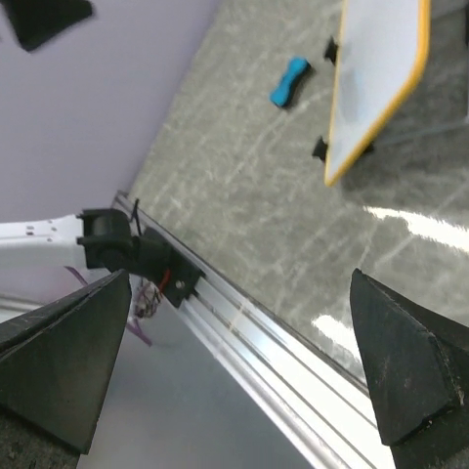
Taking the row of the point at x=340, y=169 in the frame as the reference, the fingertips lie below it.
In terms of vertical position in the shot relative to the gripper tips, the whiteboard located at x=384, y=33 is further up.
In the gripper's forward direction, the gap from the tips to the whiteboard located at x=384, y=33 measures 254 mm.
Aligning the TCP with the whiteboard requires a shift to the right.
